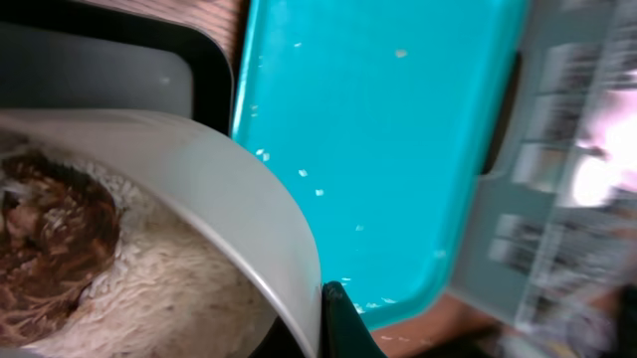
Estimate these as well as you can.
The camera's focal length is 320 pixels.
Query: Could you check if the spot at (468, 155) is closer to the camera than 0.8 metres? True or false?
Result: True
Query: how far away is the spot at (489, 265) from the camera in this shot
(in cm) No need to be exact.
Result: 39
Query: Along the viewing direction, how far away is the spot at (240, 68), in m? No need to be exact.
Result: 0.20
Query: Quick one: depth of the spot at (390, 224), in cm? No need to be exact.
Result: 34
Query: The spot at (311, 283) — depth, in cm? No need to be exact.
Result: 8
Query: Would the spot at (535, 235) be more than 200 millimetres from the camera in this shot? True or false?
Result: True
